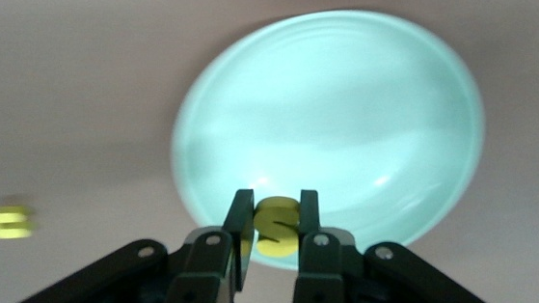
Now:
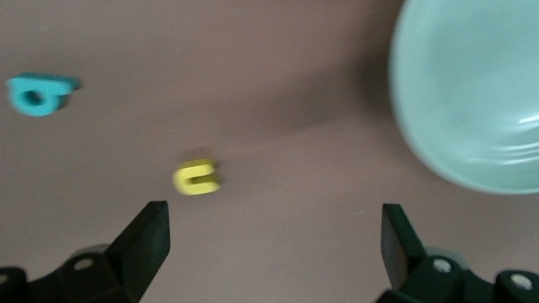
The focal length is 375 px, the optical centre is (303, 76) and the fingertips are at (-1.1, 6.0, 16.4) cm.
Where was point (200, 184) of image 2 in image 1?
[9, 230]
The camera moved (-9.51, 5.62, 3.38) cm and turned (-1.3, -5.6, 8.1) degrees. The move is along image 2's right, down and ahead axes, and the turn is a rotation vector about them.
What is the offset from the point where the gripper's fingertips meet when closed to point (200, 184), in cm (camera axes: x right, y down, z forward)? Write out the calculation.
Same point in image 1: (9, 230)
Lens distortion: small
With the camera's turn undone = (9, 230) rotated by (1.3, 5.6, -8.1) degrees = (88, 245)
Shift in x = 88 − 200 = -112 px
Pixels from centre = 88 − 303 = -215 px
Depth = (focal length × move right − pixels from centre × move ahead) / shift = (375 × (-9.51) − (-215) × 3.38) / (-112) = (-3566.25 − (-726.7)) / (-112) = -2839.55 / (-112) = 25.4 cm
Right of the camera = (x − centre x) × depth / focal length = (200 − 303) × 25.4 / 375 = -7.0 cm
Down from the camera = (y − centre y) × depth / focal length = (184 − 76) × 25.4 / 375 = 7.3 cm
From the fingertips = (right, down, depth) − fingertips = (-7.0, 7.3, 25.4) − (-1.1, 6.0, 16.4) = (-5.9, 1.3, 9.0) cm
Between the fingers? no
